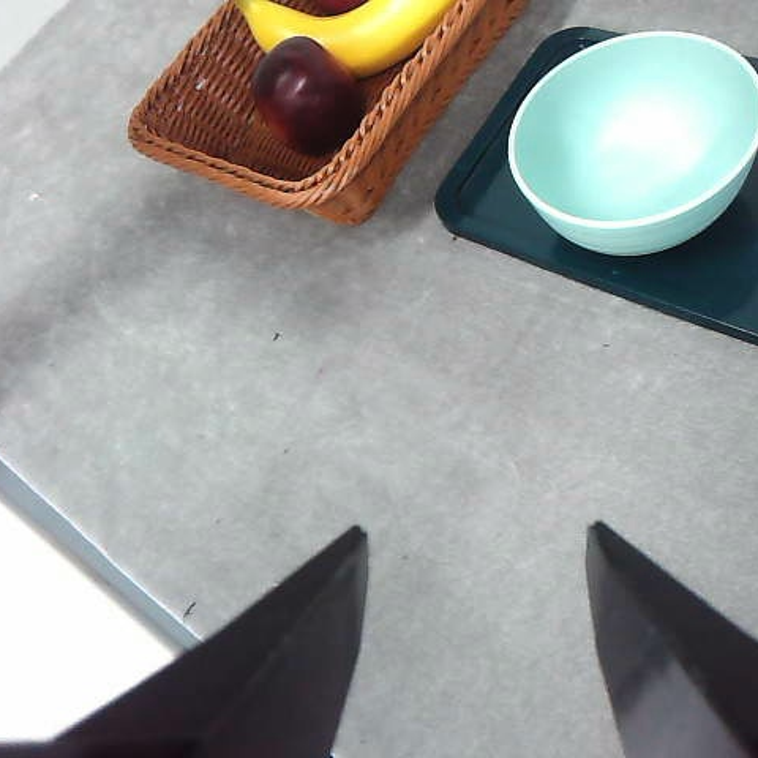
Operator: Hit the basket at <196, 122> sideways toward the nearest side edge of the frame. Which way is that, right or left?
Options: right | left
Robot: left
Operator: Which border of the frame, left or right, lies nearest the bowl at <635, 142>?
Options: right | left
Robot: right
